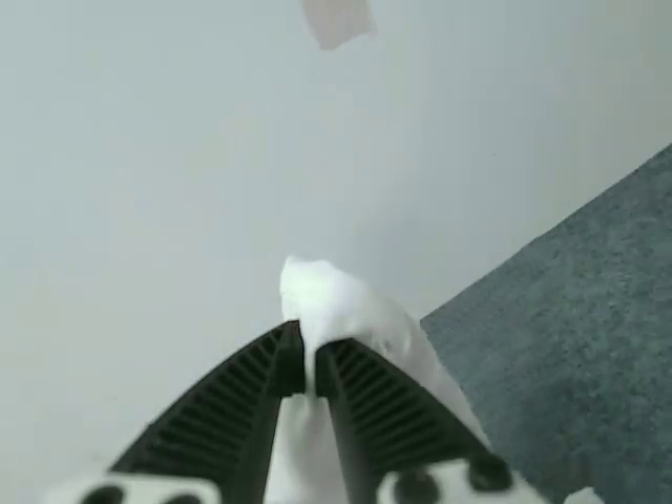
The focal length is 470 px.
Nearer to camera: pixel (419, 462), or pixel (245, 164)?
pixel (419, 462)
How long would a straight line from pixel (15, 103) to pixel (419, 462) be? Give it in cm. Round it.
47
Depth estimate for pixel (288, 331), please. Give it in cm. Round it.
13
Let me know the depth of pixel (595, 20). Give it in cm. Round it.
48
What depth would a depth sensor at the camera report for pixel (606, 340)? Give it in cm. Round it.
47
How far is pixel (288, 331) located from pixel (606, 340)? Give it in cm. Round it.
45
